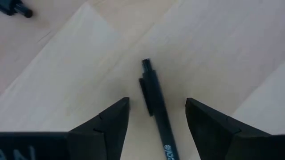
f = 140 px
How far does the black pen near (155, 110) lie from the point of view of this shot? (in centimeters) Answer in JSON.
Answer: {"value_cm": 10.6}
